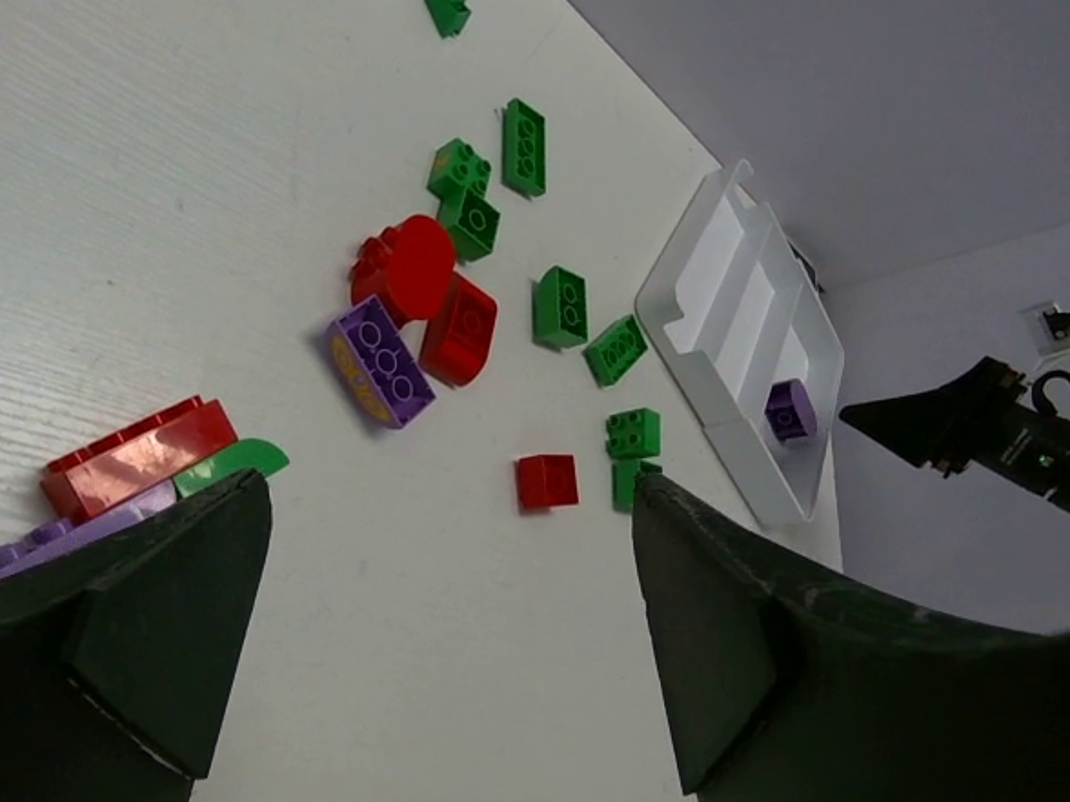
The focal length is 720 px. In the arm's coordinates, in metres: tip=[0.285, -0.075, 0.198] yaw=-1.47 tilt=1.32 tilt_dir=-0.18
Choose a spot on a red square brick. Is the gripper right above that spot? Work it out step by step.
Red square brick: at (546, 481)
Spot straight below the gripper: (109, 553)
Gap right in the picture: about 0.235 m
Gap up in the picture: about 0.061 m
Picture right, in the arm's axes = (cos(yaw), sin(yaw)) = (cos(-1.47), sin(-1.47)) = (0.101, -0.995)
Picture up, in the arm's axes = (-sin(yaw), cos(yaw)) = (0.995, 0.101)
Move = gap right * picture right + gap up * picture up = 0.235 * (0.101, -0.995) + 0.061 * (0.995, 0.101) = (0.084, -0.228) m
New position = tip + move = (0.285, -0.075) + (0.084, -0.228) = (0.369, -0.303) m
Length of the move = sqrt(0.084^2 + (-0.228)^2) = 0.243 m
Lined up (within 0.02 m)? 0.243 >= 0.02, so no
